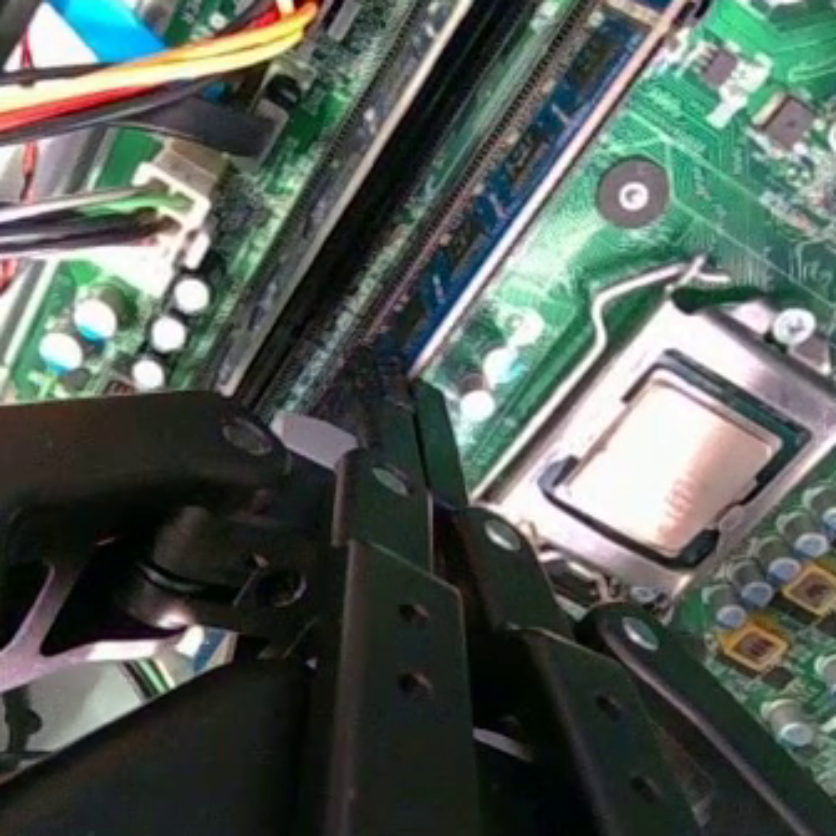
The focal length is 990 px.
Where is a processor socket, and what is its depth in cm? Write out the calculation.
Location: (653, 466)
Opposite edges: (563, 553), (771, 346)
Apparent size = sqrt((771 - 563)^2 + (553 - 346)^2) = 293 px
Real size ≈ 5.6 cm
Distance = focal length * real size / apparent size = 990 * 5.6 / 293 = 18.9 cm
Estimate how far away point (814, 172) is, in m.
0.16
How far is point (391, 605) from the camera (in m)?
0.09
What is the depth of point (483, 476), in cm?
19.7
